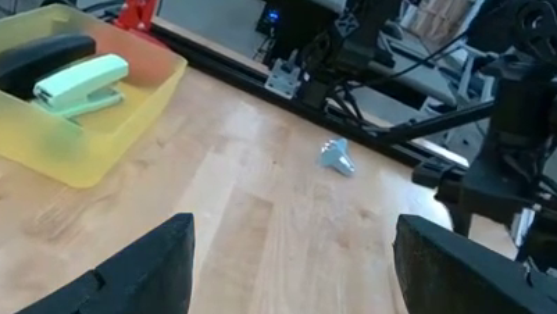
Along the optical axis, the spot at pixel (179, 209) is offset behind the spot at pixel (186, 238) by 0.341 m.
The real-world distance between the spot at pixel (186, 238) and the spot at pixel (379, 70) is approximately 0.998 m.
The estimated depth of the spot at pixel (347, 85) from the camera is 0.782 m.
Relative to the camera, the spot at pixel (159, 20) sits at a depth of 0.874 m.
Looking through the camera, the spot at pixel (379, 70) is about 1.037 m away.
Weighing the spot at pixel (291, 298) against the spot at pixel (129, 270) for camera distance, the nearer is the spot at pixel (129, 270).
